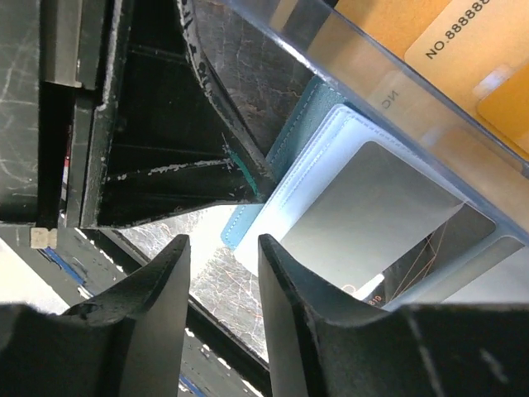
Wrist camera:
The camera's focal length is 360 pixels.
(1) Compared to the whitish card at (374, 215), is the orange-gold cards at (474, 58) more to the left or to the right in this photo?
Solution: right
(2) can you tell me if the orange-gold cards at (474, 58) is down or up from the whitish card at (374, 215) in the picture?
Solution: up
